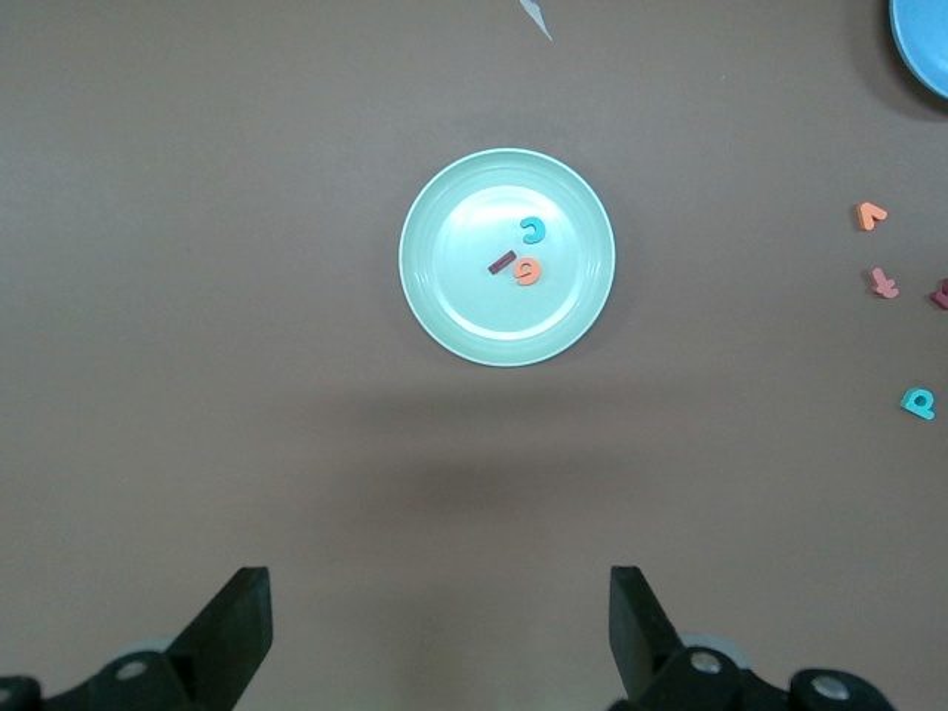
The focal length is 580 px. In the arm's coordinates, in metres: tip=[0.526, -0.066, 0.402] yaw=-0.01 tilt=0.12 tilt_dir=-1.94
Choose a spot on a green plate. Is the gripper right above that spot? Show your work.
Green plate: at (489, 319)
Spot straight below the gripper: (485, 345)
Error right in the image ≈ 0.005 m
Error up in the image ≈ 0.025 m
Image right, in the arm's axes = (cos(yaw), sin(yaw)) = (cos(-0.01), sin(-0.01)) = (1.000, -0.010)
Image up, in the arm's axes = (-sin(yaw), cos(yaw)) = (0.010, 1.000)
Move = error right × image right + error up × image up = 0.005 × (1.000, -0.010) + 0.025 × (0.010, 1.000) = (0.005, 0.025) m
Target = tip + move = (0.526, -0.066) + (0.005, 0.025) = (0.531, -0.041) m
Distance to move = √(0.005² + 0.025²) = 0.025 m
Lined up (within 0.02 m)? 0.025 ≥ 0.02, so no
